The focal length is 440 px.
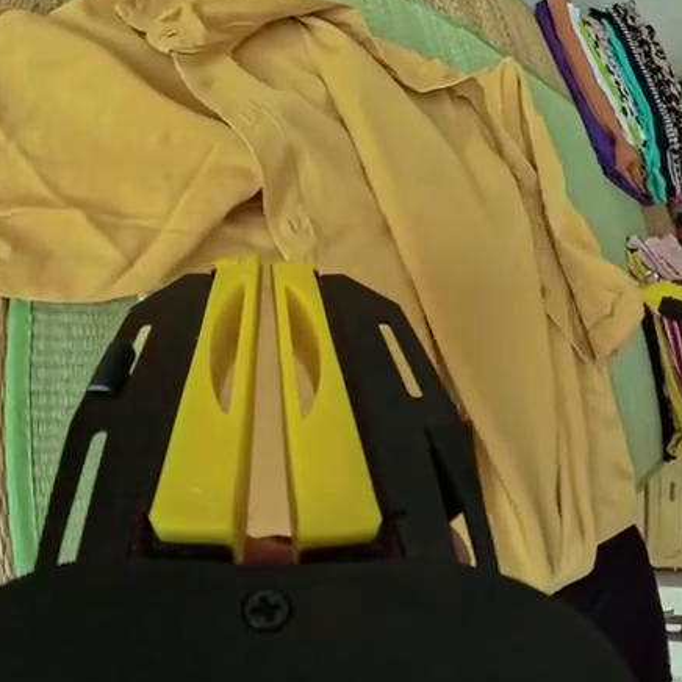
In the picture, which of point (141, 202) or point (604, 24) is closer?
point (141, 202)

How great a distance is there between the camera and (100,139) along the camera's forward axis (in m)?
0.227

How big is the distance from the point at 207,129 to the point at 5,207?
14.1 cm

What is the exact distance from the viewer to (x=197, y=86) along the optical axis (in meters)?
0.266

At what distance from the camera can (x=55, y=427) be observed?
220 mm

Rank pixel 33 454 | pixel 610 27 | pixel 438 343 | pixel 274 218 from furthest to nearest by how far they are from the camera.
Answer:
pixel 610 27 > pixel 438 343 > pixel 274 218 > pixel 33 454

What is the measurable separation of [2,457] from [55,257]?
4.87 inches

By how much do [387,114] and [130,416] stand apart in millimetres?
402

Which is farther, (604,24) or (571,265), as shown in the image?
(604,24)

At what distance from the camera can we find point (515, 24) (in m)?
0.785

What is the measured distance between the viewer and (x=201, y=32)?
10.52 inches

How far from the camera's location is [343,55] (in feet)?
1.207

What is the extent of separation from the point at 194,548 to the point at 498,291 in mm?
473

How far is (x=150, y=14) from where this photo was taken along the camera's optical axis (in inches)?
11.11

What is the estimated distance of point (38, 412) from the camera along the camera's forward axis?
0.705ft

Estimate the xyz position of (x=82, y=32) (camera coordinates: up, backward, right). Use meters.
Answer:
(0.220, -0.226, -0.181)

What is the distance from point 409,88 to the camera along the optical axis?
0.452m

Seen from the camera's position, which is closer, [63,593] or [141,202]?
[63,593]

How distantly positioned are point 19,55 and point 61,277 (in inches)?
6.24

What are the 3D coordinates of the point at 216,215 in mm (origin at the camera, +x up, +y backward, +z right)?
(83, -275, -82)

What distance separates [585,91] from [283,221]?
37.84 inches

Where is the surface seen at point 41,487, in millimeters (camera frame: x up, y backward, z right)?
(-91, -210, -168)

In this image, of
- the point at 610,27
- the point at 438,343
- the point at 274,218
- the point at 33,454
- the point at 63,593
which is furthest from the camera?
the point at 610,27
